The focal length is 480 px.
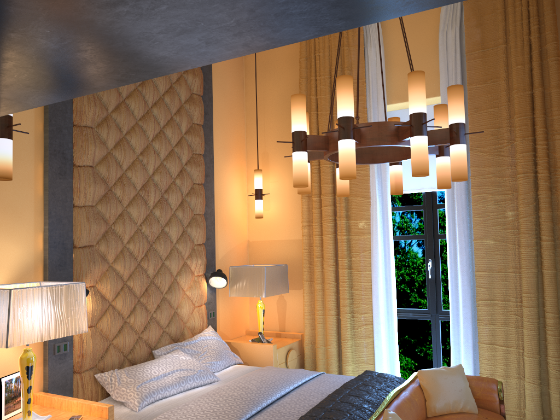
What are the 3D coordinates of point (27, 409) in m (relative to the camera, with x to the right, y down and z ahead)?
(-1.41, 1.06, 2.71)

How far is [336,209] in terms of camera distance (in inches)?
194

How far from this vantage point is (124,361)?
3.78 meters

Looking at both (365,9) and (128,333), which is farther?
(128,333)

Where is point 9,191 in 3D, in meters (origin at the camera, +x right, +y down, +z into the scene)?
(-1.73, -0.18, 3.10)

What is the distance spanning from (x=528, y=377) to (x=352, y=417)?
6.41 ft

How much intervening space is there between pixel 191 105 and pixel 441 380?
3.22m

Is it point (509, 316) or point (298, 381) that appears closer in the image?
point (298, 381)

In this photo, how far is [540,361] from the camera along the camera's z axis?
13.1 ft

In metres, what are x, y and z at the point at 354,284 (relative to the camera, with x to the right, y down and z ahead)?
(0.74, 0.63, 4.79)

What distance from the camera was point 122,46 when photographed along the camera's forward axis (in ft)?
3.92

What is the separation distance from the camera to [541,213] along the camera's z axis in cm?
399

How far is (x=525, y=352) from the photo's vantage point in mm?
4003

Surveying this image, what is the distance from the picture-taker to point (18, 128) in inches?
125

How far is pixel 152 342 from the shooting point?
403 cm

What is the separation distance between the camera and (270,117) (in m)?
5.49

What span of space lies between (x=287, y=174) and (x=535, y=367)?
2982 millimetres

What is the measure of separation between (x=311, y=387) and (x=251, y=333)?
186 cm

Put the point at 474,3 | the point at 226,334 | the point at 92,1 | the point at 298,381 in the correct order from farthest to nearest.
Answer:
the point at 226,334
the point at 474,3
the point at 298,381
the point at 92,1

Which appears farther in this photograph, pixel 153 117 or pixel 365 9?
pixel 153 117

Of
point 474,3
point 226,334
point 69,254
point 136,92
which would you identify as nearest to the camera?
point 69,254

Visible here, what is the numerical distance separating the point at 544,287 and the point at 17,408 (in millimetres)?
3942

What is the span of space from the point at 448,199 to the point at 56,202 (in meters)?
3.27
